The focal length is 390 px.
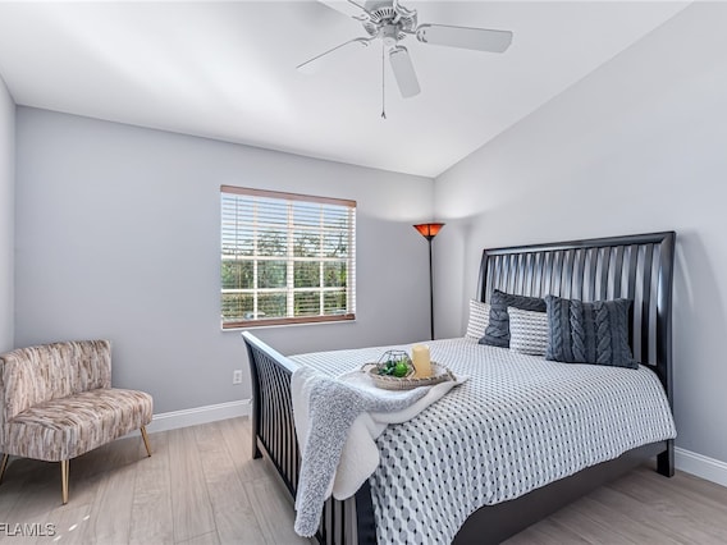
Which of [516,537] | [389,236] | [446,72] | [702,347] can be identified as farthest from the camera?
[389,236]

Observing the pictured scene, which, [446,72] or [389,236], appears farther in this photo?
[389,236]

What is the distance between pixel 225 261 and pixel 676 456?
3682 millimetres

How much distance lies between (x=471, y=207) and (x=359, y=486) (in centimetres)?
336

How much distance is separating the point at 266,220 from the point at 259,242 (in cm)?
22

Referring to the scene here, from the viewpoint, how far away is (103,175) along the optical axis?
306cm

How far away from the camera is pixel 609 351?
2.38m

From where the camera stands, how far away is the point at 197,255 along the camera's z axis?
3.38 metres

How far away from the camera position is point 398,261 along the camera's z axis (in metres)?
4.42

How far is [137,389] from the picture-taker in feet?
10.4

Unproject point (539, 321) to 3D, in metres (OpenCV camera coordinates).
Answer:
(1.24, 0.35, 2.73)

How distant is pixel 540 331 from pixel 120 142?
344 centimetres

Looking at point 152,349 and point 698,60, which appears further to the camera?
point 152,349

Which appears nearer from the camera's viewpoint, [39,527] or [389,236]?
[39,527]

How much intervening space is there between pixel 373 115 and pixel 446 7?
3.72ft

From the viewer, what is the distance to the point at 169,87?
2.75 meters

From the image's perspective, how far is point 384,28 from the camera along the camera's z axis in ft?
6.26

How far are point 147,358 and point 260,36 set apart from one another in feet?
8.24

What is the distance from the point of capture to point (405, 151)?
3.98 m

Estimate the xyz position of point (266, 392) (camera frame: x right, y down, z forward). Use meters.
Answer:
(-0.60, 0.75, 2.48)

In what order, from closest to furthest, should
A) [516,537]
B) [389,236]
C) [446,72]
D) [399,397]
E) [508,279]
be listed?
[399,397] < [516,537] < [446,72] < [508,279] < [389,236]

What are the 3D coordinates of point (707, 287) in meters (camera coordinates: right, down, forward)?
(2.13, 0.09, 2.37)

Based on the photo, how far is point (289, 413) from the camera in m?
2.01
